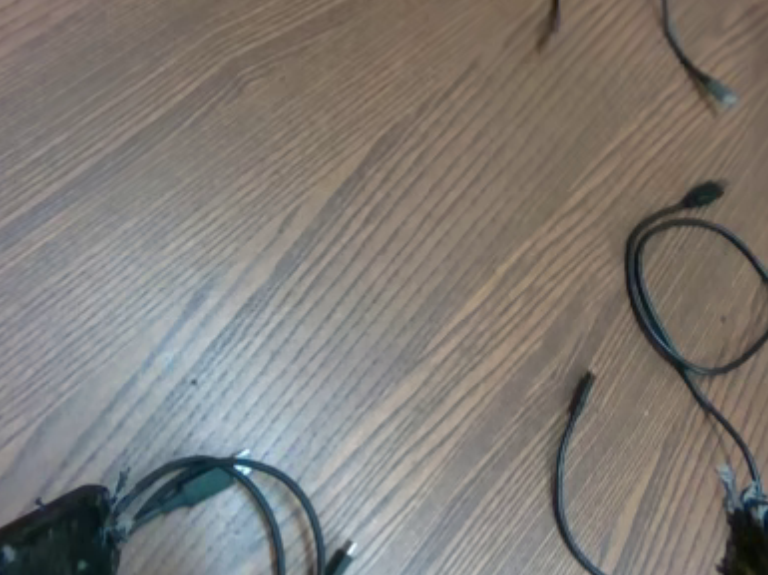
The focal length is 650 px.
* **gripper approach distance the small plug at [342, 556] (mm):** 177
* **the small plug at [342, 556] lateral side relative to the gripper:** left
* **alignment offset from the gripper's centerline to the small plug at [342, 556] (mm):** left by 47, down by 203
